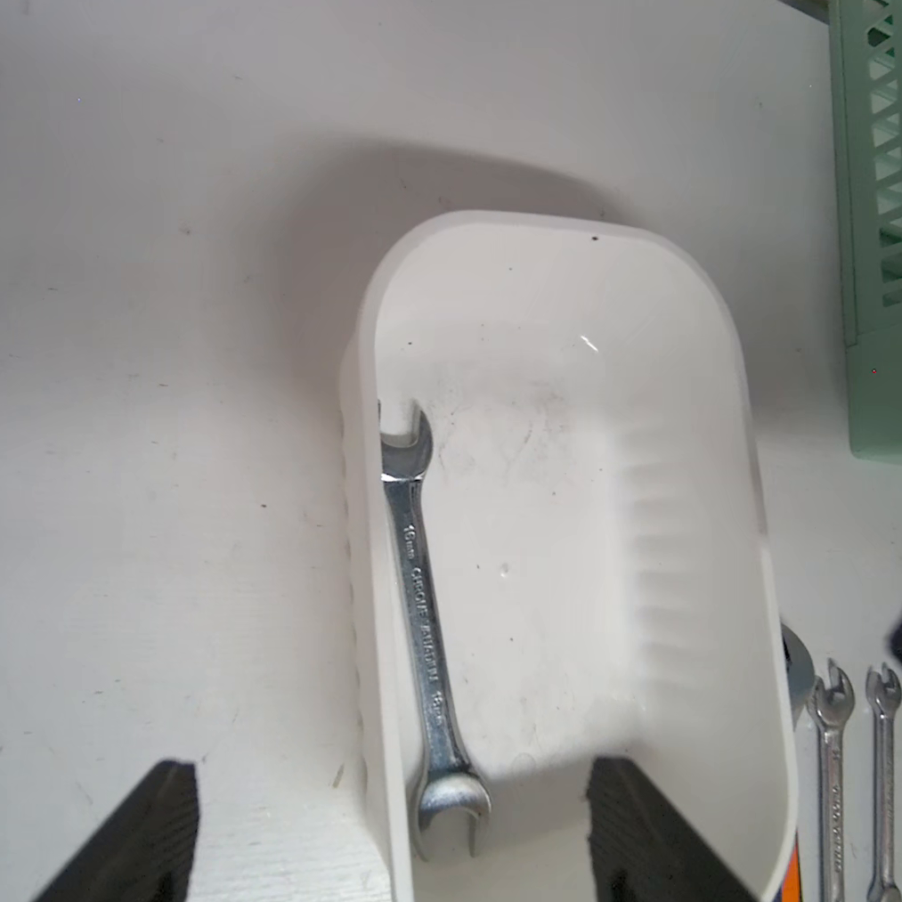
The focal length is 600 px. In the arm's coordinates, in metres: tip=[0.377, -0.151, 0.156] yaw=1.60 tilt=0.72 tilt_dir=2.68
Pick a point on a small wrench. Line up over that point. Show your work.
Small wrench: at (450, 786)
Where the gripper would land: (252, 643)
Error right in the image: about 0.080 m
Error up in the image: about -0.057 m
Image right, in the arm's axes = (cos(yaw), sin(yaw)) = (cos(1.60), sin(1.60)) = (-0.029, 1.000)
Image up, in the arm's axes = (-sin(yaw), cos(yaw)) = (-1.000, -0.029)
Move = error right * image right + error up * image up = 0.080 * (-0.029, 1.000) + (-0.057) * (-1.000, -0.029) = (0.055, 0.082) m
New position = tip + move = (0.377, -0.151) + (0.055, 0.082) = (0.432, -0.069) m
Distance to move = sqrt(0.055^2 + 0.082^2) = 0.099 m
Lined up before the move (within 0.02 m)? 0.099 >= 0.02, so no
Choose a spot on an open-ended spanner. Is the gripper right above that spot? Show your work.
Open-ended spanner: at (883, 694)
Where the gripper would land: (252, 643)
Error right in the image: about 0.357 m
Error up in the image: about -0.046 m
Image right, in the arm's axes = (cos(yaw), sin(yaw)) = (cos(1.60), sin(1.60)) = (-0.029, 1.000)
Image up, in the arm's axes = (-sin(yaw), cos(yaw)) = (-1.000, -0.029)
Move = error right * image right + error up * image up = 0.357 * (-0.029, 1.000) + (-0.046) * (-1.000, -0.029) = (0.036, 0.358) m
New position = tip + move = (0.377, -0.151) + (0.036, 0.358) = (0.413, 0.207) m
Distance to move = sqrt(0.036^2 + 0.358^2) = 0.360 m
Lined up (within 0.02 m)? 0.360 >= 0.02, so no
